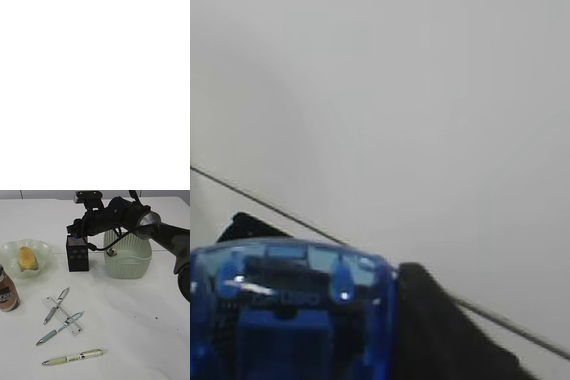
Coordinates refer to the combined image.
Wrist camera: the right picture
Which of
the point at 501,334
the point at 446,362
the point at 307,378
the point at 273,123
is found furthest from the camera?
the point at 273,123

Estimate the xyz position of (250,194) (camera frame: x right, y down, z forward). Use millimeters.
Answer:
(-59, 2, 306)

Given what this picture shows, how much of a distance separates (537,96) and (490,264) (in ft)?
0.30

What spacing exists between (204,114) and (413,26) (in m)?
0.12

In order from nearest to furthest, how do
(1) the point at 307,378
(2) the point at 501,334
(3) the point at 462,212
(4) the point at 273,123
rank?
1. (1) the point at 307,378
2. (2) the point at 501,334
3. (3) the point at 462,212
4. (4) the point at 273,123

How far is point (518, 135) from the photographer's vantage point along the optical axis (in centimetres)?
31.3

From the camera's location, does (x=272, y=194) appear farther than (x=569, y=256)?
Yes

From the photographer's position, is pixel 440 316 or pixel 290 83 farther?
pixel 290 83

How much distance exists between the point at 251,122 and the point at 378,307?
0.23 meters

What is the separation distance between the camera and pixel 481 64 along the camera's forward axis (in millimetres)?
337

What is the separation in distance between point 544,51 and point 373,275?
25.5 centimetres

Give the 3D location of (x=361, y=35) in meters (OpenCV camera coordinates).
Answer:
(-0.009, -0.081, 0.355)

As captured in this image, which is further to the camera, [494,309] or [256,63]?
[256,63]

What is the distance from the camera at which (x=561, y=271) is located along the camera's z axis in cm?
27.5

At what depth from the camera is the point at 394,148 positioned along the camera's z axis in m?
0.31

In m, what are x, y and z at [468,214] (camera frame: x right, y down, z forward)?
(0.036, 0.010, 0.292)

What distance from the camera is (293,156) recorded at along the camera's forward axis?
1.032 feet

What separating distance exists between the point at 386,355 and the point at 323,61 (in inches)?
10.00

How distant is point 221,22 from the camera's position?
1.207 feet

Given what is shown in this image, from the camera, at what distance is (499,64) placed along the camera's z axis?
0.34 meters

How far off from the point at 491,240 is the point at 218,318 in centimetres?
18.8

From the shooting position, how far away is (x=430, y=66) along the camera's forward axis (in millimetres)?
340

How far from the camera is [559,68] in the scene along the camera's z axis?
33.3cm
